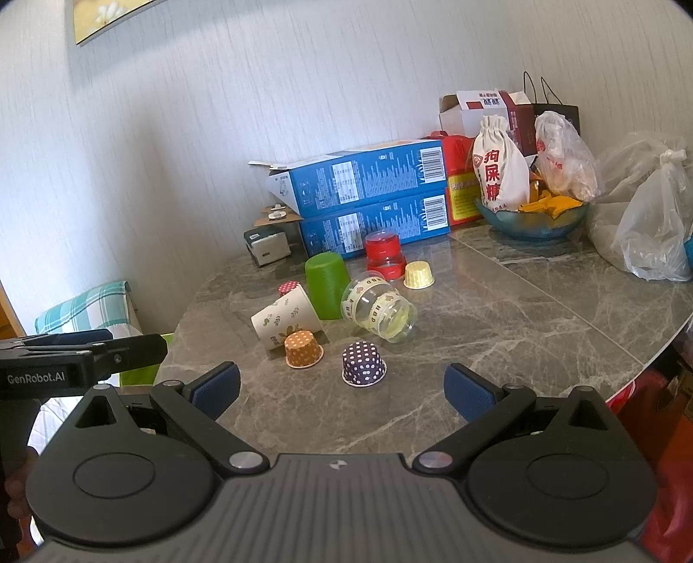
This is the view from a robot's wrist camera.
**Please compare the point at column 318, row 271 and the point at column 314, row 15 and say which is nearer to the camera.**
The point at column 318, row 271

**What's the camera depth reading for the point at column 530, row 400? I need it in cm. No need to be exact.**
8cm

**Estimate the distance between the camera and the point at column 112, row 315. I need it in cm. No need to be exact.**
73cm

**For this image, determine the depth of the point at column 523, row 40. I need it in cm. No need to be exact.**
68cm

